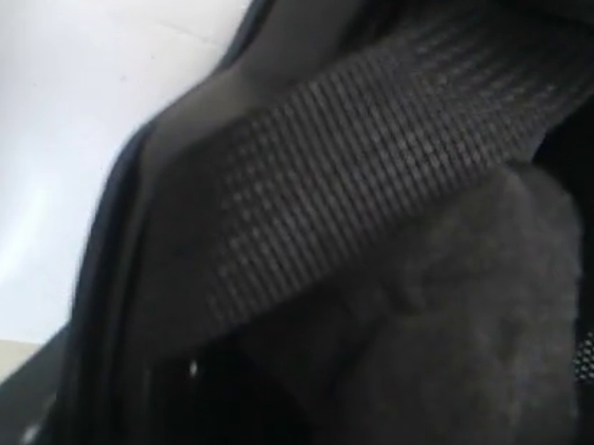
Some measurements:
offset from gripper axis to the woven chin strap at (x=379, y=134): Right by 13 millimeters / up by 48 millimeters.
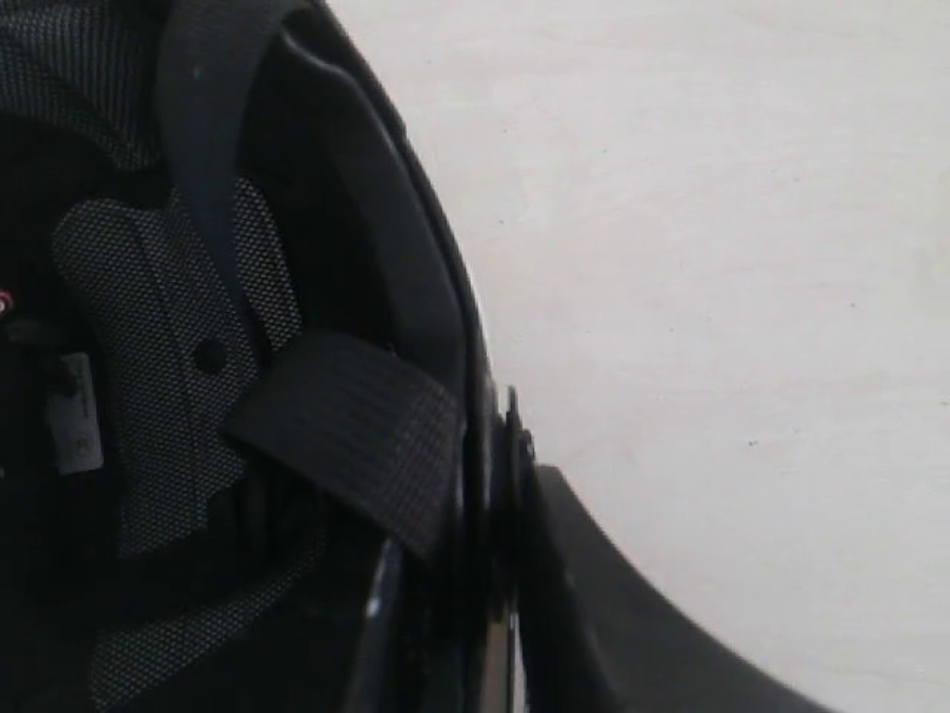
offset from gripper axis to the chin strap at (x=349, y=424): Left by 17 millimeters / up by 22 millimeters.
